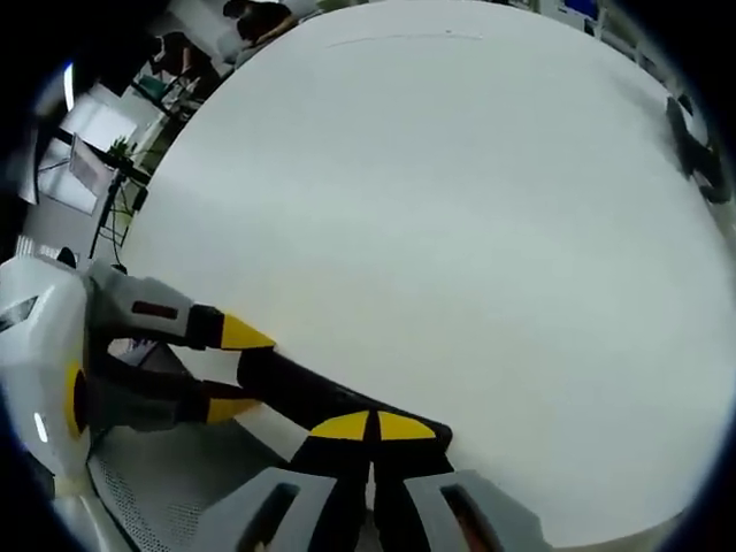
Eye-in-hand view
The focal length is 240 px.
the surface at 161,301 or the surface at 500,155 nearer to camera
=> The surface at 161,301.
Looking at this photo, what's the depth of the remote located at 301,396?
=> 14.4 cm.
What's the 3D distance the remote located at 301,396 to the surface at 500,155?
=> 22.1 cm.
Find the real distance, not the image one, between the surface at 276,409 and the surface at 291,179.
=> 18.9 cm.
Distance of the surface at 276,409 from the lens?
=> 14.7 cm.
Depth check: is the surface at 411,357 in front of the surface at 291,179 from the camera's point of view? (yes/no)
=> Yes.
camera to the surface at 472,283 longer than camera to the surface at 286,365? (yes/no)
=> No.
